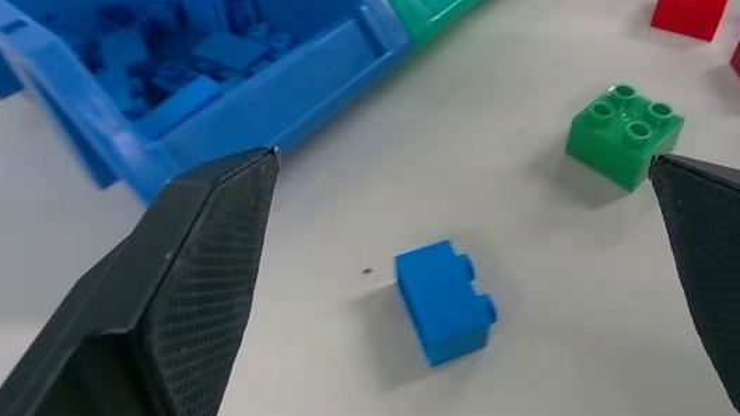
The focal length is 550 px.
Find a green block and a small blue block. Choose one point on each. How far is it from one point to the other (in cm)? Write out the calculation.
Green block: pixel (624, 126), depth ≈ 21.6 cm
Small blue block: pixel (452, 315), depth ≈ 16.3 cm
Difference in the image plane ≈ 9.0 cm
Depth difference = 21.6 - 16.3 = 5.3 cm
Distance = sqrt(difference in the image plane^2 + depth difference^2) = sqrt(9.0^2 + 5.3^2) = 10.4 cm
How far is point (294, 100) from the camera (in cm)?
20.3
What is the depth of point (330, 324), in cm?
18.0
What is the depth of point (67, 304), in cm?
6.0
